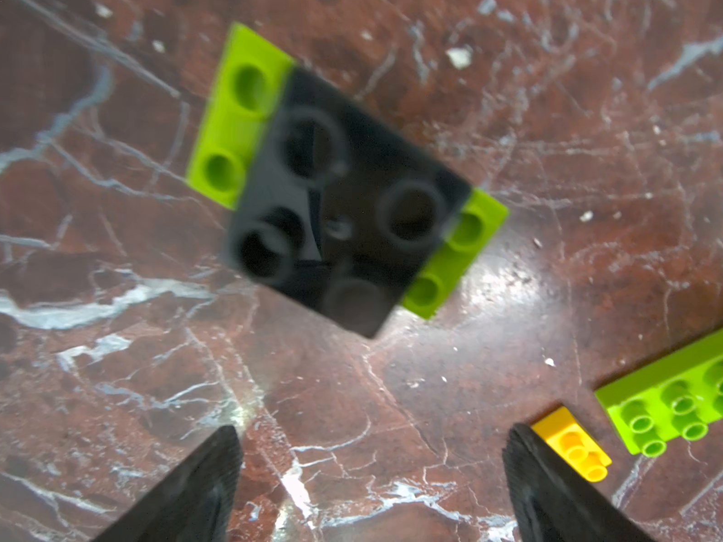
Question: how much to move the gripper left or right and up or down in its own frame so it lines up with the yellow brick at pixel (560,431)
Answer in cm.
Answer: right: 8.1cm, down: 3.1cm

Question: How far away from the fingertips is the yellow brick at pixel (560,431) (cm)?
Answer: 9.1cm

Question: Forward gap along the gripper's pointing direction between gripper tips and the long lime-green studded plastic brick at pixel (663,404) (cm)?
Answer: 2.6cm

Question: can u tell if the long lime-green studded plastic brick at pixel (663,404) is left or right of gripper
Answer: right

